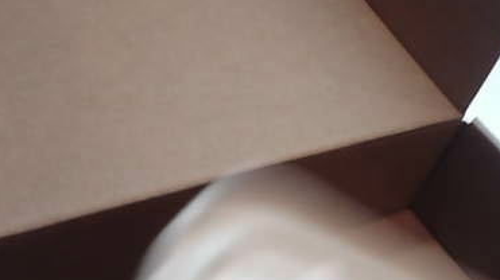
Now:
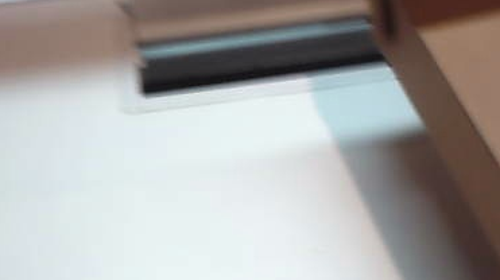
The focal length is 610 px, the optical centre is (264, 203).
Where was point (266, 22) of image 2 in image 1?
out of view
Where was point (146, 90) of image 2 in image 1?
out of view
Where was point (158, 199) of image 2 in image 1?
out of view
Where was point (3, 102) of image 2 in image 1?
out of view
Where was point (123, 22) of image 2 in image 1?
out of view
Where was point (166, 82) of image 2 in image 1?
out of view
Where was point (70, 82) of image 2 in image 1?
out of view
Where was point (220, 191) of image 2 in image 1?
out of view
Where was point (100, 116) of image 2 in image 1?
out of view
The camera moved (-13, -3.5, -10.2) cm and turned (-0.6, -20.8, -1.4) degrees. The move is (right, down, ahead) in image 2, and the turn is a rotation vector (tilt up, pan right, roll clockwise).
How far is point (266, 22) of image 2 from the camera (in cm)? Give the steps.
Same point in image 1: out of view, so can't triangulate
Depth: about 51.1 cm
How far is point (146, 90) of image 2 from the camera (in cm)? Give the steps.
Same point in image 1: out of view, so can't triangulate
Depth: about 46.4 cm
